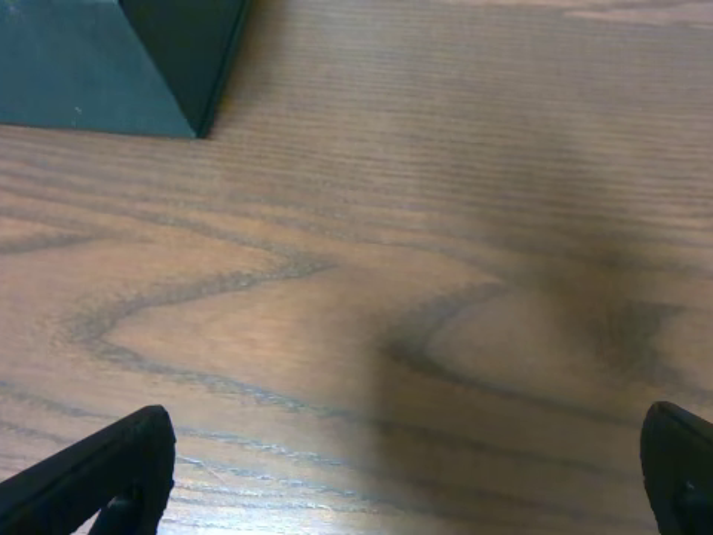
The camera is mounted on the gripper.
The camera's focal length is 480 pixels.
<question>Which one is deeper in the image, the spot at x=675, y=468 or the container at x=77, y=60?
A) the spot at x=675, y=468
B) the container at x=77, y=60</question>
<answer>B</answer>
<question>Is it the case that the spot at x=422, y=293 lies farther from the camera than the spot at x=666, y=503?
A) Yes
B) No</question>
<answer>A</answer>
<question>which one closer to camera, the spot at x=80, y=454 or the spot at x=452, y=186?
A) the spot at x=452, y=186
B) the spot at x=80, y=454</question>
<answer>B</answer>
